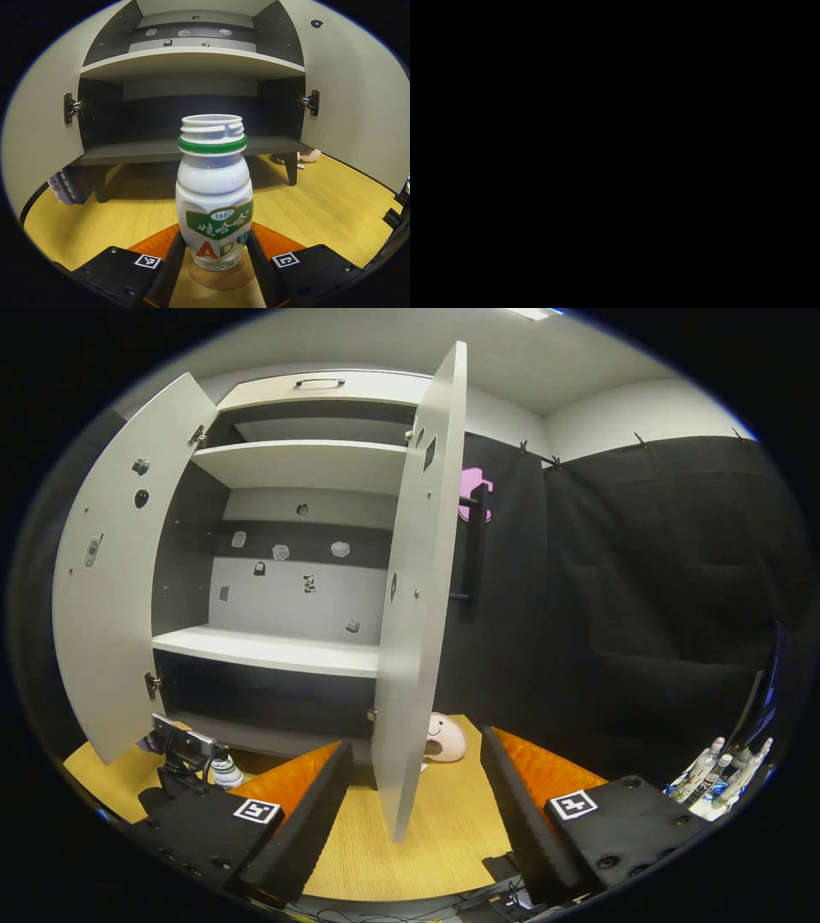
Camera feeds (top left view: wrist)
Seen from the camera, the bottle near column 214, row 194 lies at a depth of 7.1 centimeters.
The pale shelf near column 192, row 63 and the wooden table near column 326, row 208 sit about 44.5 centimeters from each other.
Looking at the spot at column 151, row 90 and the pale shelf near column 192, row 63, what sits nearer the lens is the pale shelf near column 192, row 63.
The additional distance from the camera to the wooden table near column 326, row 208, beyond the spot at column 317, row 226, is 3.6 centimeters.
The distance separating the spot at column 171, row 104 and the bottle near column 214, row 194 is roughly 42.7 centimeters.
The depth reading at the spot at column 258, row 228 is 11.3 centimeters.
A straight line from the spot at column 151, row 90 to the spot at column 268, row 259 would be 50.4 centimeters long.
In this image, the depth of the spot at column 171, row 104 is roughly 43.1 centimeters.
